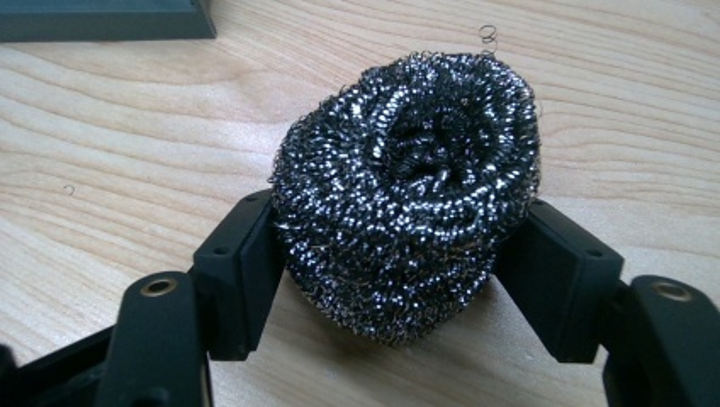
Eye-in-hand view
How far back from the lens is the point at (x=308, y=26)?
14.8cm

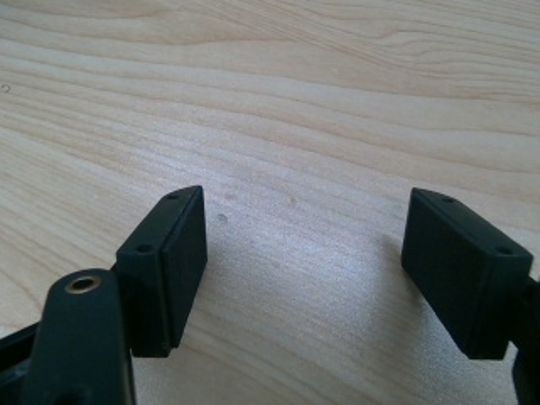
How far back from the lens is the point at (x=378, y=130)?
13.1cm

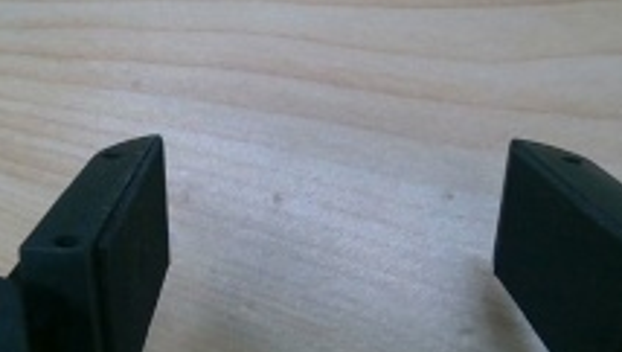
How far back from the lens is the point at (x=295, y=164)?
13.2cm

